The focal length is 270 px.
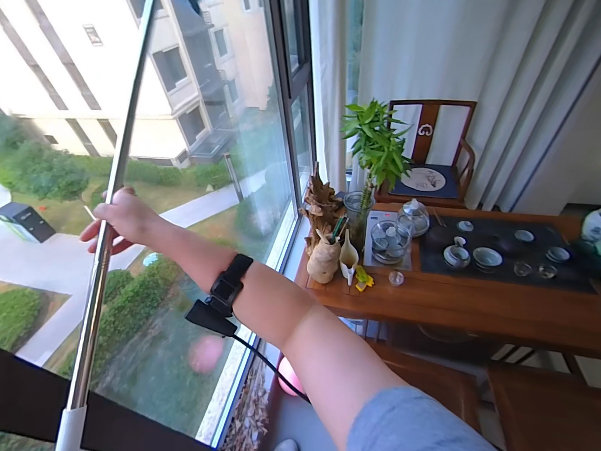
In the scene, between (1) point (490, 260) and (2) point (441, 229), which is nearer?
(1) point (490, 260)

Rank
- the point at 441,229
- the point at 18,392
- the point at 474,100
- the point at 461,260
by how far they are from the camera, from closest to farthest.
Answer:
the point at 18,392 < the point at 461,260 < the point at 441,229 < the point at 474,100

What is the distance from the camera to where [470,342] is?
1.174m

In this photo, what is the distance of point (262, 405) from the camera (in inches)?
49.48

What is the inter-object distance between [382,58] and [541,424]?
190.9 cm

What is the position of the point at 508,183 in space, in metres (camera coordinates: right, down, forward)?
(1.452, -0.294, 1.852)

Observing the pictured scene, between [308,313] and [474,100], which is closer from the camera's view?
[308,313]

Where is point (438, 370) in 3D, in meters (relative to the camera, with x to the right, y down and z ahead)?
(0.524, 0.551, 1.006)

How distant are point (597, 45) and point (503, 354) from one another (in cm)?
158.4

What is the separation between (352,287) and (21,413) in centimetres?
90.3

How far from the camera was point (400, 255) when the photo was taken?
3.636 ft

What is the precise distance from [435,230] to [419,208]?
13.4 centimetres

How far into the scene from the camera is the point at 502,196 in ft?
6.403

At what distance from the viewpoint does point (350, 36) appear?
167.3cm

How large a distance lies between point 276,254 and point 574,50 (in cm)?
206.0

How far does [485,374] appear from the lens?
102.1 cm

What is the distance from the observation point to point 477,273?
1079 mm

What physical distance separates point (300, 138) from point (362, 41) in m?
0.928

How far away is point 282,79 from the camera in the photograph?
4.829ft

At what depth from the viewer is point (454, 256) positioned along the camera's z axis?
1.048m

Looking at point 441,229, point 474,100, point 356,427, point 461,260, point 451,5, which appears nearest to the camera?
point 356,427

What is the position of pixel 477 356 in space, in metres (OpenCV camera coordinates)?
(0.785, 0.580, 1.175)

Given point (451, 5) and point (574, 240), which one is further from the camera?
point (451, 5)
